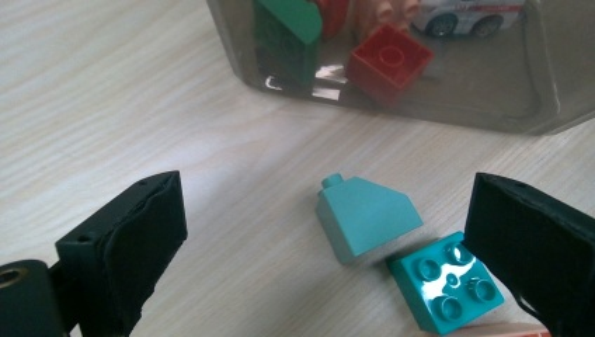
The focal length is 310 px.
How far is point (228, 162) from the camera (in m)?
0.162
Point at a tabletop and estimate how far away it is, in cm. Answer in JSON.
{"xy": [141, 106], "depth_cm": 17.3}
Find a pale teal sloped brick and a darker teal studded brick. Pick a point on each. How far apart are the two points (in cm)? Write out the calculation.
Pale teal sloped brick: at (365, 215), depth ~ 12.1 cm
Darker teal studded brick: at (444, 280), depth ~ 12.4 cm
Gap in the image plane ~ 4.3 cm
Depth gap = 12.4 - 12.1 = 0.3 cm
Distance = sqrt(gap in the image plane**2 + depth gap**2) = sqrt(4.3**2 + 0.3**2) = 4.3 cm
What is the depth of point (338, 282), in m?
0.141
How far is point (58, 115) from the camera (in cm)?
16.9
